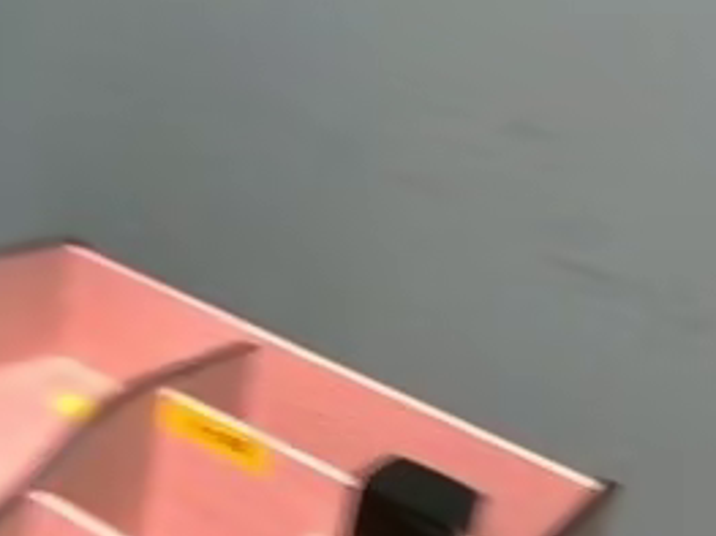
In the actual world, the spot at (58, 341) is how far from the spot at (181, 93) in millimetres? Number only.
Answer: 215
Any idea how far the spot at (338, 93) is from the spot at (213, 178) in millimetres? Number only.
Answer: 109
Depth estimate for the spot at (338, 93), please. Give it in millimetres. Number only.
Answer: 620
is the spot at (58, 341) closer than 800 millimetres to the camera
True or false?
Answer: True.
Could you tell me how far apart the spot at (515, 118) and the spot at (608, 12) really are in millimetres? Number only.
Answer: 73
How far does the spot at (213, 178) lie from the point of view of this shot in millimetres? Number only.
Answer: 685
